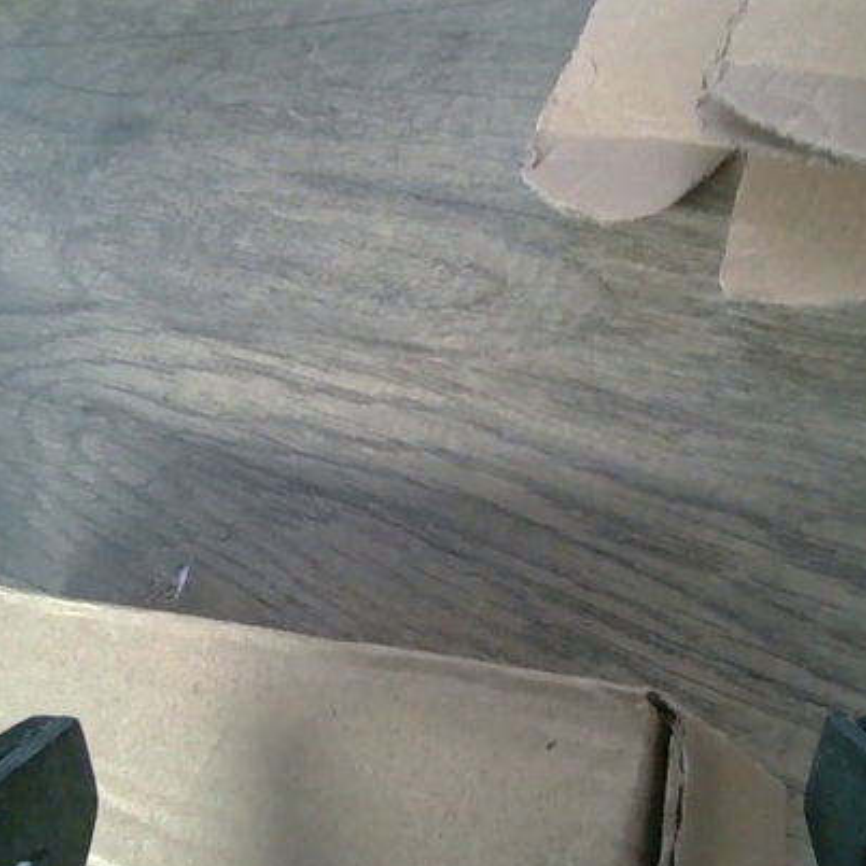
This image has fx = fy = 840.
Operator: Does the box located at x=324, y=808 appear on the right-hand side relative to the gripper?
A: No B: Yes
Robot: A: No
Operator: how far is the box located at x=324, y=808 in front of gripper along the direction its pointing
[cm]
Robot: 0.7 cm
Operator: quick one: wrist camera frame, up or down for the fingers to point at the box located at x=324, y=808
A: down B: up
Robot: A: down
